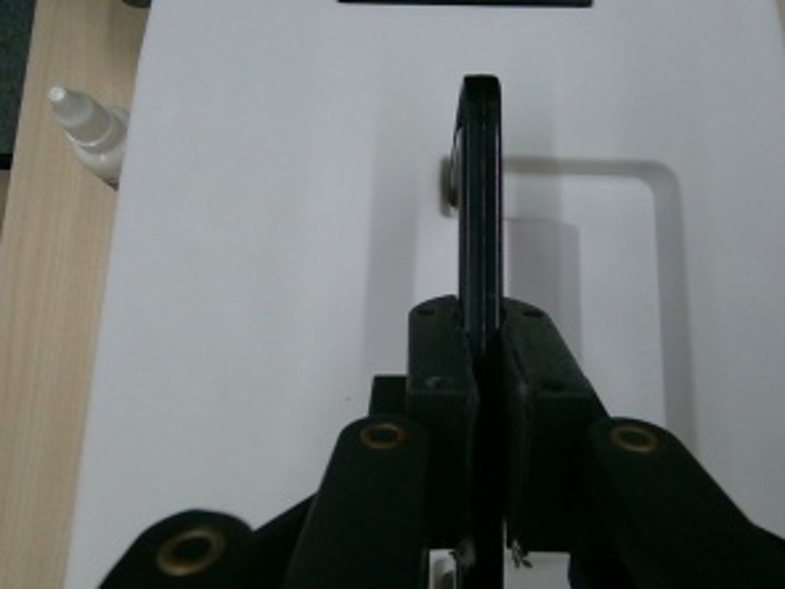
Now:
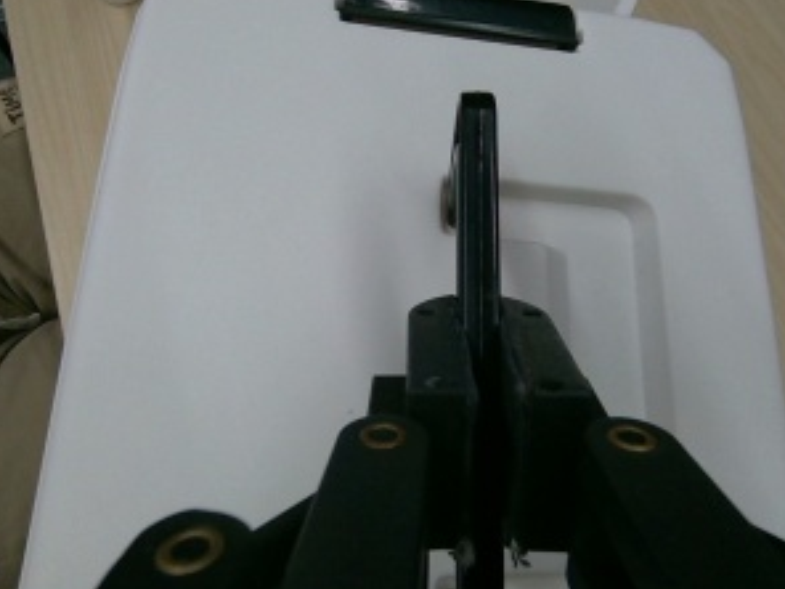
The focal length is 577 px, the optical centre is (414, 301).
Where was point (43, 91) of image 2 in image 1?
[21, 313]
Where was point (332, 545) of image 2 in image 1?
on the gripper
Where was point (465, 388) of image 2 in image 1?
on the gripper
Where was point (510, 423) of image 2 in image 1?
on the gripper
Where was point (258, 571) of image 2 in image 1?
on the gripper
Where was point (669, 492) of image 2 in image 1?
on the gripper
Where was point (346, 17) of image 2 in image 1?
moved
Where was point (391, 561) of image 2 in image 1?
on the gripper
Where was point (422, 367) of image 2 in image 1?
on the gripper
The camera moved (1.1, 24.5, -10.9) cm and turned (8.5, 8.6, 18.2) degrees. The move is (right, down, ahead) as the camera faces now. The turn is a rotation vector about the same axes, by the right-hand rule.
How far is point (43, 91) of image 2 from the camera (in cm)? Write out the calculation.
Same point in image 1: (21, 313)
Lens distortion: small
Without the rotation = (21, 313) rotated by (-8.5, -8.6, -18.2) degrees = (-93, 564)
Shift in y = 564 − 91 = 473 px
Pixels from centre = 564 − 301 = 263 px
Depth = (focal length × move down − pixels from centre × move ahead) / shift = (577 × 24.5 − 263 × (-10.9)) / 473 = (14136.5 − (-2866.7)) / 473 = 17003.2 / 473 = 35.9 cm
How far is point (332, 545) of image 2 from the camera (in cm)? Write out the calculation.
Same point in image 1: it moves with the camera, so can't triangulate
Estimated depth ≈ 5.4 cm
